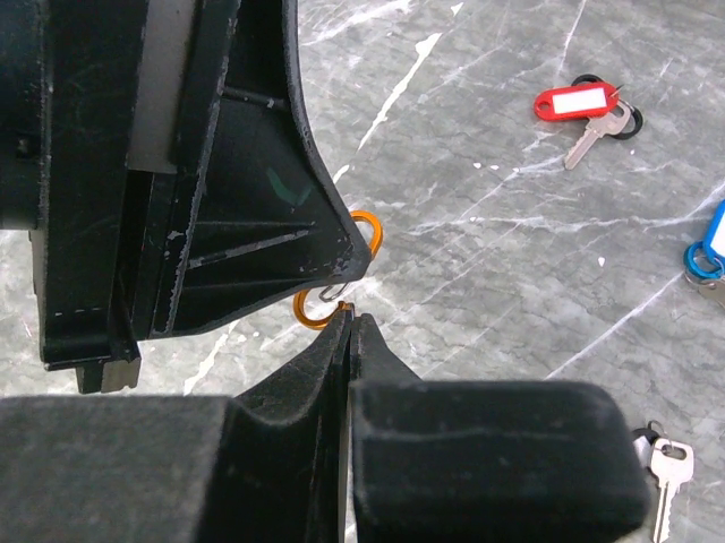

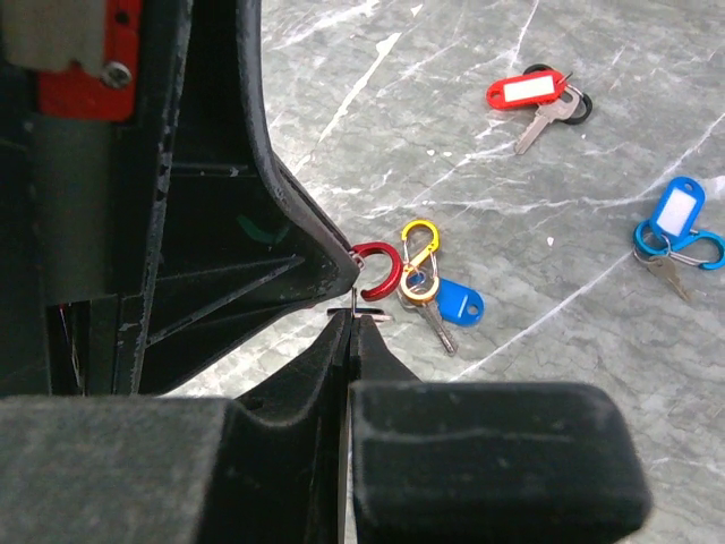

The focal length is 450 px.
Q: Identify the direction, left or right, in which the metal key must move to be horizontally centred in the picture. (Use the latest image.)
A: left
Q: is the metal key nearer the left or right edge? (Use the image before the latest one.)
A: right
